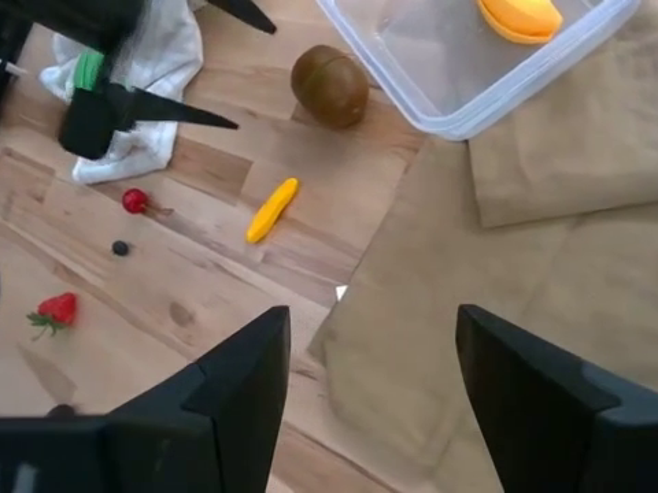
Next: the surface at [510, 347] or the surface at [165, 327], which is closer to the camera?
surface at [510, 347]
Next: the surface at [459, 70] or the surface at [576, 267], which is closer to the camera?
surface at [576, 267]
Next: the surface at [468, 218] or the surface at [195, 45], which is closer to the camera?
surface at [468, 218]
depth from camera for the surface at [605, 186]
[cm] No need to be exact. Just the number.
27
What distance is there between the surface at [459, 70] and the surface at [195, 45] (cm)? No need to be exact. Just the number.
26
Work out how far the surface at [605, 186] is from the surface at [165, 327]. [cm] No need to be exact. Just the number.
37
